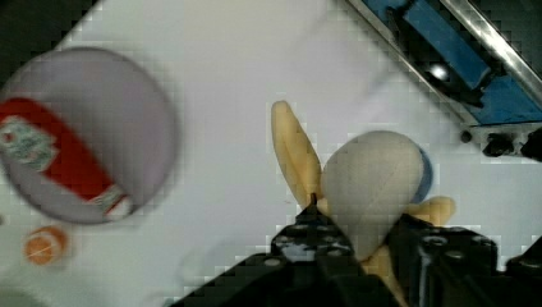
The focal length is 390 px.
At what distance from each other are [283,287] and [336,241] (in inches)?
1.09

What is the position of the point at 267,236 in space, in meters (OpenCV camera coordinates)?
(-0.013, 0.122, 0.556)

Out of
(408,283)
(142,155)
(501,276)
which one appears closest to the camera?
(501,276)

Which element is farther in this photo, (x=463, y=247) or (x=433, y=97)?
(x=433, y=97)

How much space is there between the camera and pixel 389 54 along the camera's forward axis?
57.2cm

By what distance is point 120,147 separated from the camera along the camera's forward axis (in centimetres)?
53.5

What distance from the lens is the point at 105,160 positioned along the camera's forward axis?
0.530 m

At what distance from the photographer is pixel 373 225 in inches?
5.96

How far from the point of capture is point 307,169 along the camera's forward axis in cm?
18.1

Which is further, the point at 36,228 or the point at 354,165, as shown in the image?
the point at 36,228

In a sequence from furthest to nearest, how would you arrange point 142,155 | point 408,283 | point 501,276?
point 142,155
point 408,283
point 501,276

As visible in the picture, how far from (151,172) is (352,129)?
287mm

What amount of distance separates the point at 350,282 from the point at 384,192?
71 mm

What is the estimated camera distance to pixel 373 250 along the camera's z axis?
0.151 meters

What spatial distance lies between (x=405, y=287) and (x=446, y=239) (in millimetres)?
23

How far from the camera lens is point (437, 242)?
0.126 m

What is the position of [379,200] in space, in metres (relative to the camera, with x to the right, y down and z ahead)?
(0.040, 0.020, 0.154)

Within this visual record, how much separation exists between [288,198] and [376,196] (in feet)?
1.347

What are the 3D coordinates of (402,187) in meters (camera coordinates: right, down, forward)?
(0.050, 0.015, 0.157)

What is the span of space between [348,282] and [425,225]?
0.064 m

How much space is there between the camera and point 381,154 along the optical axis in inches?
6.31

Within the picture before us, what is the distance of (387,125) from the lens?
567 mm

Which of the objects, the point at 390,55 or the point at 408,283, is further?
the point at 390,55
